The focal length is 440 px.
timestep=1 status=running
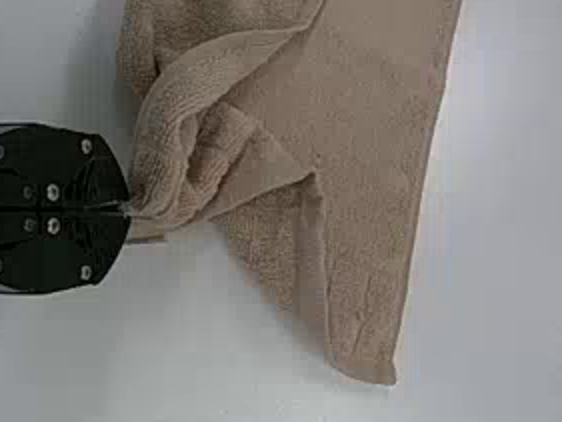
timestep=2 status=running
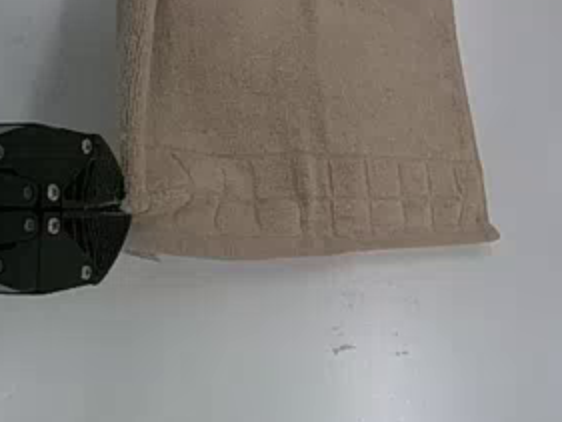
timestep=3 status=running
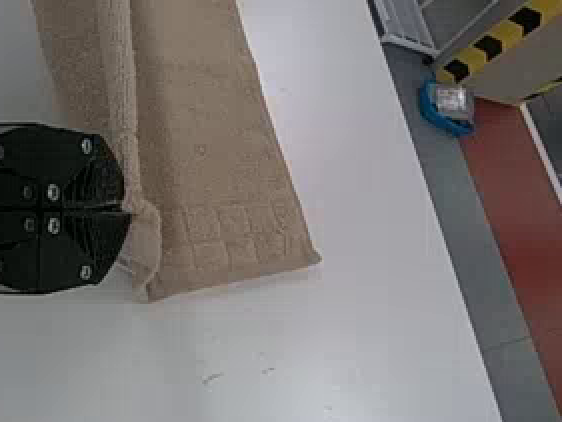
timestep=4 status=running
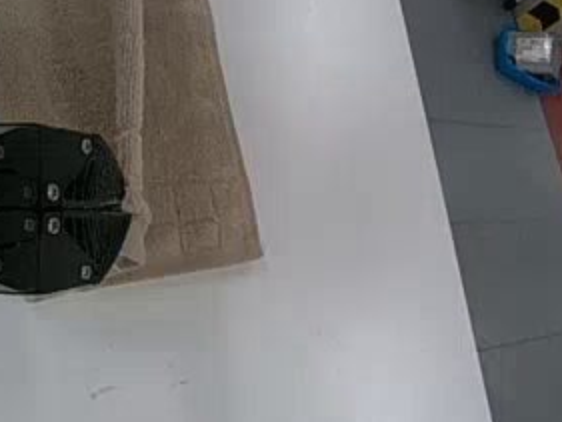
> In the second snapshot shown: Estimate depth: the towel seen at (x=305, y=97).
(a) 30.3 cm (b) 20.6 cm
a
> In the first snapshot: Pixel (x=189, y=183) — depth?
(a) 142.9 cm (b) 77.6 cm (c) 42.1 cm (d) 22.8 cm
d
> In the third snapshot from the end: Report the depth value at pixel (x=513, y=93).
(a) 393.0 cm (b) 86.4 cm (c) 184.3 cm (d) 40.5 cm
d
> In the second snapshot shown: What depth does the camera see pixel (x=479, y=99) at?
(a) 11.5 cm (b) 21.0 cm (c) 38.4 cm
c
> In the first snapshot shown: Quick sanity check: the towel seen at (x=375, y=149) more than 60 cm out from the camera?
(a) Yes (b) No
b
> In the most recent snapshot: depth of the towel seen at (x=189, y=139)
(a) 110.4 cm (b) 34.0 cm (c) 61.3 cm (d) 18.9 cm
b
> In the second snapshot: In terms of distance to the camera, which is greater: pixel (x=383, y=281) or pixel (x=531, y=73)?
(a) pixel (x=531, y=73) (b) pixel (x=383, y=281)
a
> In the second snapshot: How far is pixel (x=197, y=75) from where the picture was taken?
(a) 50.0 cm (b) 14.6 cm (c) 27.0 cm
c
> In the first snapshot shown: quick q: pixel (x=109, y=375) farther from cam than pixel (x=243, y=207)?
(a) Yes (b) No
b
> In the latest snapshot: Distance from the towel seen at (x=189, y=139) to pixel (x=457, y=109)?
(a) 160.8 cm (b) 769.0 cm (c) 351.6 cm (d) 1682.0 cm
a
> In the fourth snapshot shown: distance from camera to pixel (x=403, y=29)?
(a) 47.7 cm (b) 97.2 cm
a
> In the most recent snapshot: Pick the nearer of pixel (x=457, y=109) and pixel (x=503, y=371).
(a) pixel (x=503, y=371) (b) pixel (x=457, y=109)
a
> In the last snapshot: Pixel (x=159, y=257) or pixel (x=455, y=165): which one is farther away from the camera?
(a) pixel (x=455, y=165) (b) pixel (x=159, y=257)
a
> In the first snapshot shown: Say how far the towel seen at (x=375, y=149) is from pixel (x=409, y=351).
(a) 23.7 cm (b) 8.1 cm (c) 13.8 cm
c
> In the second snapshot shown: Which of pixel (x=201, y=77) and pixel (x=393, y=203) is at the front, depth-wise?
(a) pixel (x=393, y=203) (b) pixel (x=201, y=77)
b
